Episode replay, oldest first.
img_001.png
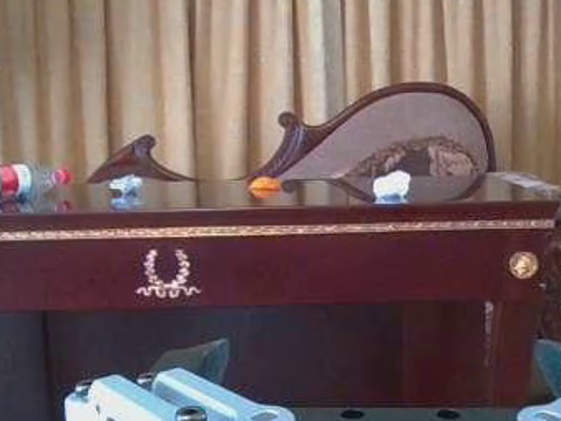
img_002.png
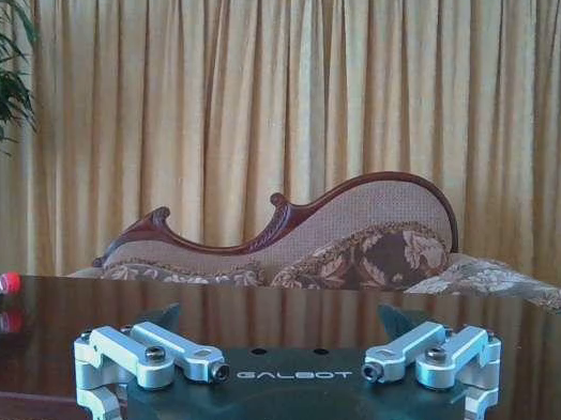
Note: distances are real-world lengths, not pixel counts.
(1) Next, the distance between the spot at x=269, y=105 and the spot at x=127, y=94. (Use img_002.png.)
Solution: 0.87 meters
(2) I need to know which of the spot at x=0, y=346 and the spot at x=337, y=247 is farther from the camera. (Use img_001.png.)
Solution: the spot at x=0, y=346
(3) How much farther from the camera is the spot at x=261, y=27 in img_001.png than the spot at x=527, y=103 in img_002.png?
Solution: 0.69 meters
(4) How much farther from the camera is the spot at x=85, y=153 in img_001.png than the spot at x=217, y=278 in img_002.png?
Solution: 1.45 meters
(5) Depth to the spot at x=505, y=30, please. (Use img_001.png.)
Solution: 2.97 meters
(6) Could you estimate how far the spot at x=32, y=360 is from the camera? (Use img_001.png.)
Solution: 1.49 meters
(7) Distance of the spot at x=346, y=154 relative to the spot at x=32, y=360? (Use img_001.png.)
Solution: 1.40 meters
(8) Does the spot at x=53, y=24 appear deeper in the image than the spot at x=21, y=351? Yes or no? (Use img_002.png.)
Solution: yes
